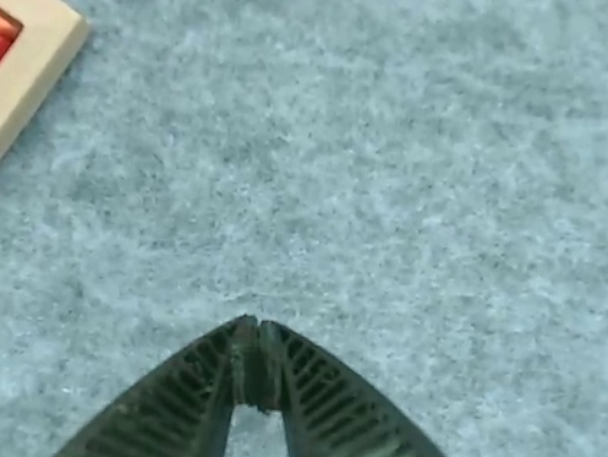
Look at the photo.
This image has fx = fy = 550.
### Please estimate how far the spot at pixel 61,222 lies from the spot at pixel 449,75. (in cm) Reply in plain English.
Straight line: 10.6cm.

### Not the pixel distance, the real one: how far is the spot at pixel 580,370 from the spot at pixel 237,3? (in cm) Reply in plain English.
Just about 12.9cm.

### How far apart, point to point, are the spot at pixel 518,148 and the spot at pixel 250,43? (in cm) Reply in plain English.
They're about 7.4cm apart.

